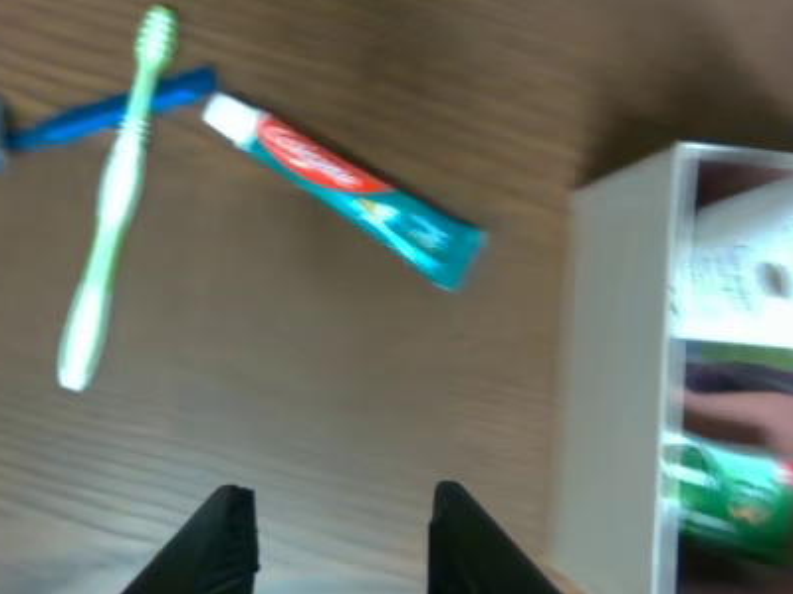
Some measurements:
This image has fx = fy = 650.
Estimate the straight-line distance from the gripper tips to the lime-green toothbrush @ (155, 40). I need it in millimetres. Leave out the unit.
289
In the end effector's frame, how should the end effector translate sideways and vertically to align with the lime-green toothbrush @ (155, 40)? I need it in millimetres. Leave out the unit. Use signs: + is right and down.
[-86, -42]
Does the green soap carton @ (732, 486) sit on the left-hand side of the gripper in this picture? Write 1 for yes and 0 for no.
0
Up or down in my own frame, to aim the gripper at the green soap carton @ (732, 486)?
down
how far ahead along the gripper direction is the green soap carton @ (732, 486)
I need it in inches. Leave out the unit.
6
